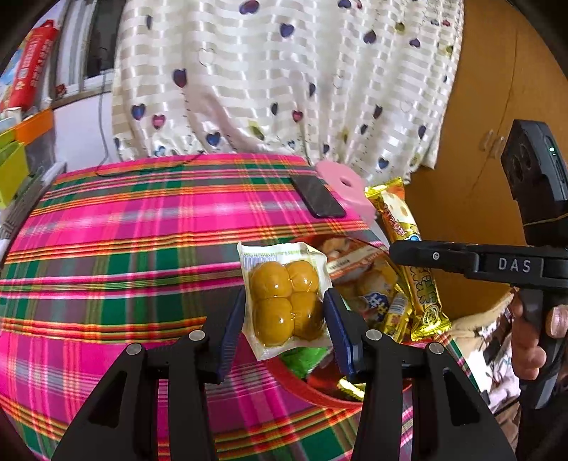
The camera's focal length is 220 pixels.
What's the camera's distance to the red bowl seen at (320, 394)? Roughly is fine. ~136 mm
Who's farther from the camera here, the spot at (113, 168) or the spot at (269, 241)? the spot at (113, 168)
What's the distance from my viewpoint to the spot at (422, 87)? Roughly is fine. ~549 mm
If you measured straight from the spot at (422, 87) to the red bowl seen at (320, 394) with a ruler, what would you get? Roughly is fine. ~949 mm
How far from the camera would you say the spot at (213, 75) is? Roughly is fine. ~421 mm
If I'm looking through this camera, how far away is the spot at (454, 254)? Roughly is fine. ~101 mm
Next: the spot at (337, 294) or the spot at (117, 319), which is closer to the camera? the spot at (337, 294)
